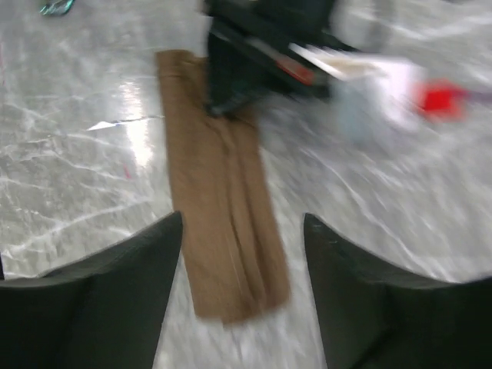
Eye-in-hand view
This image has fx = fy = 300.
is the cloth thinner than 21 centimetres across Yes
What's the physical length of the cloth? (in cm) ~25 centimetres
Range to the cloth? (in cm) ~27 centimetres
